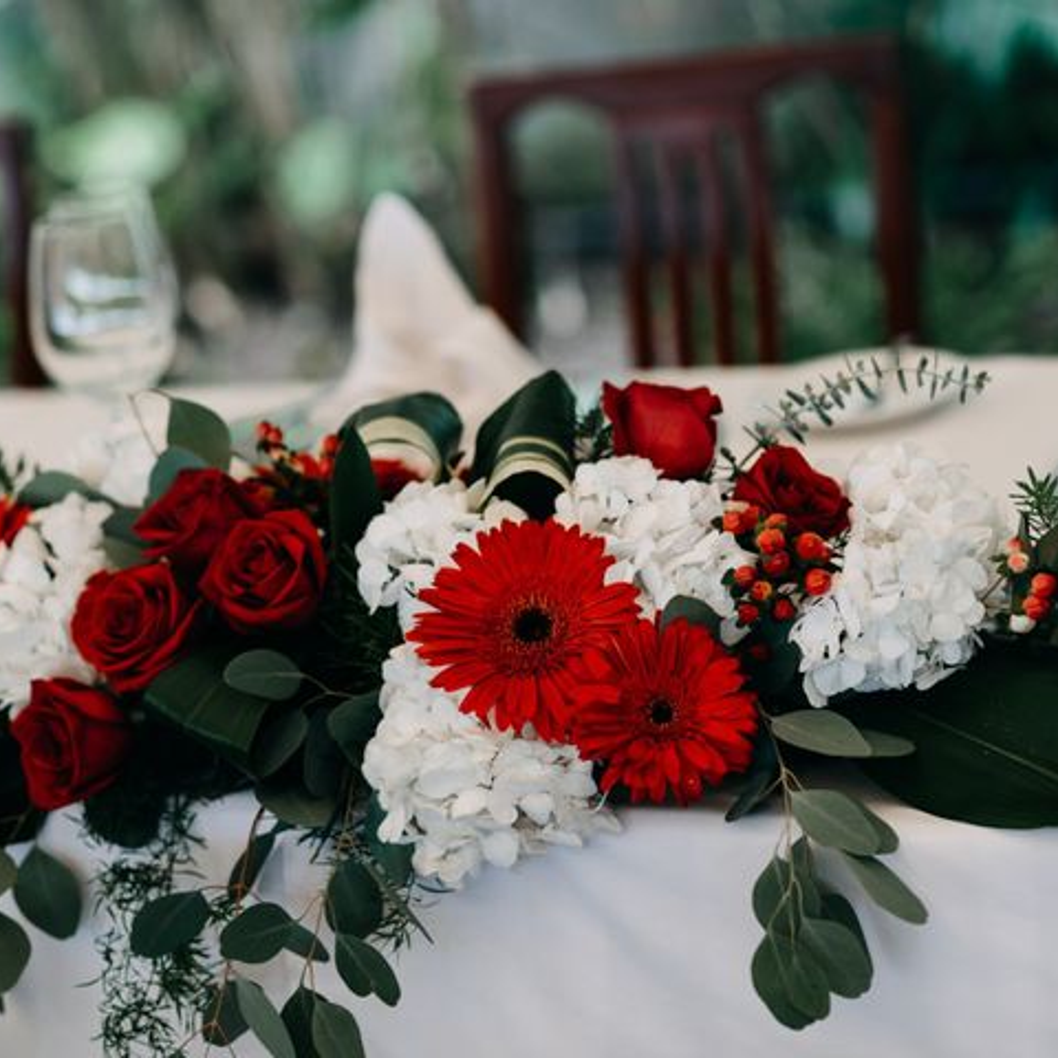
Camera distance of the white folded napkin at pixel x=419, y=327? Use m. 2.54 m
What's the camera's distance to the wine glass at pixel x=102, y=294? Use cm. 230 cm
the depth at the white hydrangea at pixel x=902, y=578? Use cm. 164 cm
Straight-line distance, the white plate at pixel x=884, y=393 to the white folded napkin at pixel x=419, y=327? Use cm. 42 cm
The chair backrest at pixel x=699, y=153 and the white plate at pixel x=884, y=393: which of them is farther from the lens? The chair backrest
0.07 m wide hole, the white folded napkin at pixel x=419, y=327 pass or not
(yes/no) No
